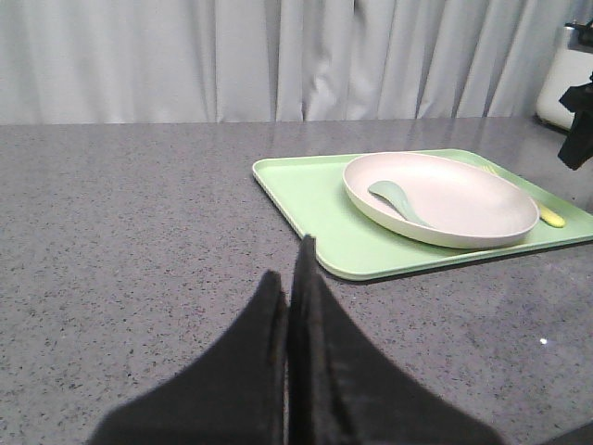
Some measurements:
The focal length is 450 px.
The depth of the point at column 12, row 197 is 19.0 in.
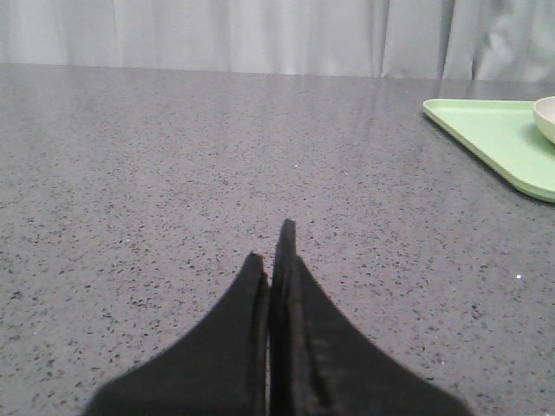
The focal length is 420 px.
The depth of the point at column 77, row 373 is 7.0 in.
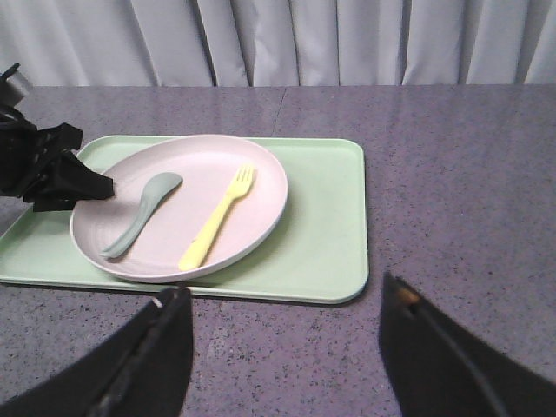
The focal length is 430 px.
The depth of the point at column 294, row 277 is 15.3 in.
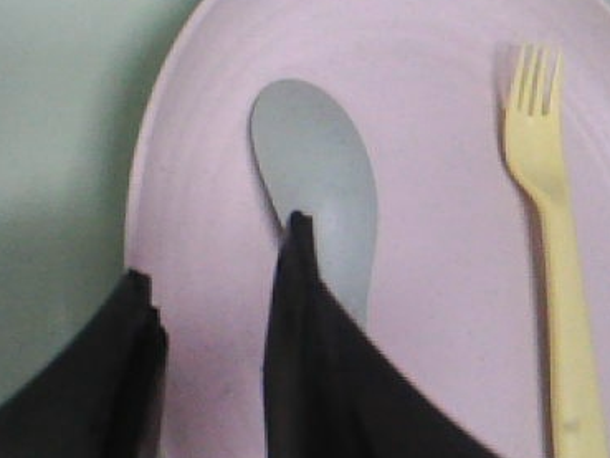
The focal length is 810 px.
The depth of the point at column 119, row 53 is 8.4 in.
